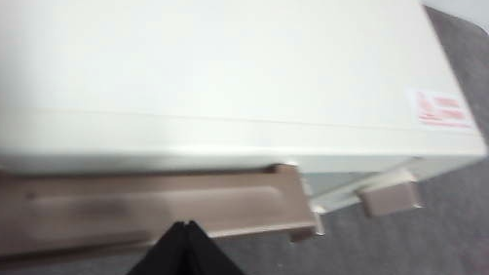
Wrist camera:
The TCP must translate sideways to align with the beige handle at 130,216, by 18 mm left.
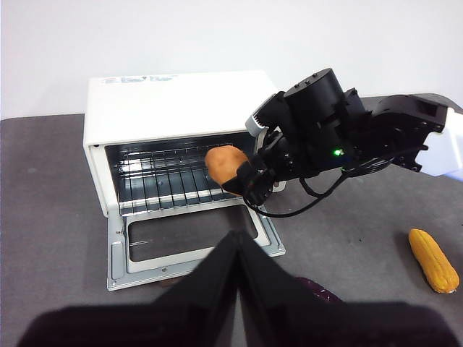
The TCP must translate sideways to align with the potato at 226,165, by 18 mm left.
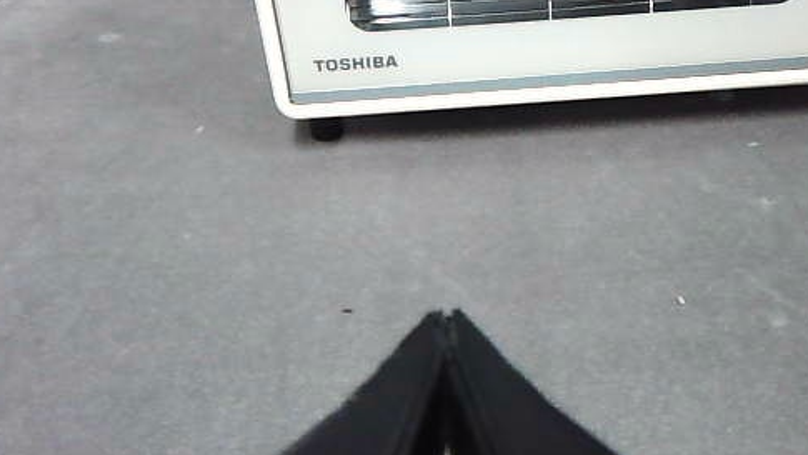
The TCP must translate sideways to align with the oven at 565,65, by 61 mm right.
